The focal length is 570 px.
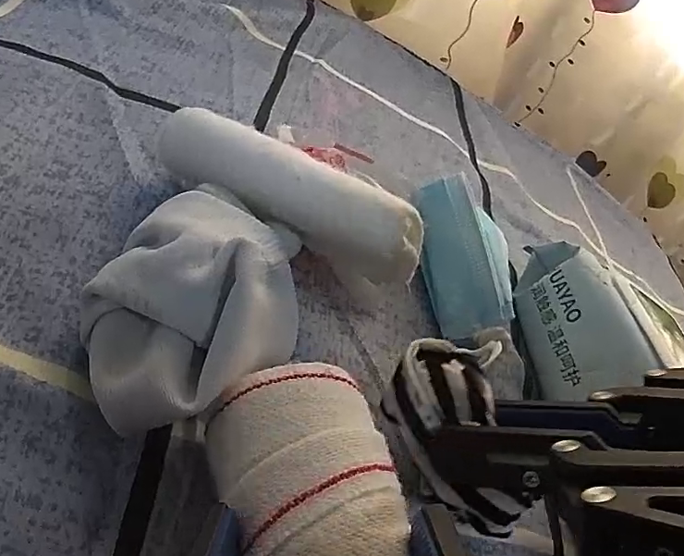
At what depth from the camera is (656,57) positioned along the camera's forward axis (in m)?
0.57

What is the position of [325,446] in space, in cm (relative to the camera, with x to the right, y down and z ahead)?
(-0.3, 3.7, 12.0)

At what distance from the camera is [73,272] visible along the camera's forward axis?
0.551 feet

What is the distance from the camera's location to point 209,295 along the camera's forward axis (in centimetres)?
14.0

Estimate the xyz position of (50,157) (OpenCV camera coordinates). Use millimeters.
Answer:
(-110, -50, 196)

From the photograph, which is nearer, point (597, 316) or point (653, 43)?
point (597, 316)

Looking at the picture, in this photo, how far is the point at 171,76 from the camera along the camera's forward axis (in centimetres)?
27.6

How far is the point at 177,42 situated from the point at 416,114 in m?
0.20

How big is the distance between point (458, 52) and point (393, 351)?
438 mm

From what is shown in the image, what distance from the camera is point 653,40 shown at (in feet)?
1.86

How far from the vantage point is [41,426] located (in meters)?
0.13

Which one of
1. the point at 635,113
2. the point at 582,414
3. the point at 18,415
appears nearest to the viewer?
the point at 18,415

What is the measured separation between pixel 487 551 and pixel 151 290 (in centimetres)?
14.5

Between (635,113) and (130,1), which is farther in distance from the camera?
(635,113)

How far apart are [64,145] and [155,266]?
0.330 feet

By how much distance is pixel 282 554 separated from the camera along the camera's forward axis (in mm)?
101

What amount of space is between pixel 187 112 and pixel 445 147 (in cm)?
25.4

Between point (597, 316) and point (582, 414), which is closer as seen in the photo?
point (582, 414)

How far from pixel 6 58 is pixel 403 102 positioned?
0.29 m

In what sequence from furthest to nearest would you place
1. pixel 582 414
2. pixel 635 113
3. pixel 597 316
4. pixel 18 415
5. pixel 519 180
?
pixel 635 113
pixel 519 180
pixel 597 316
pixel 582 414
pixel 18 415

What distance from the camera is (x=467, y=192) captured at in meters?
0.28

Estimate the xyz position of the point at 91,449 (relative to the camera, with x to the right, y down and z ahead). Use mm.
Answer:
(-66, 43, 135)

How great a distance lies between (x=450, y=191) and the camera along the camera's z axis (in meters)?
0.27
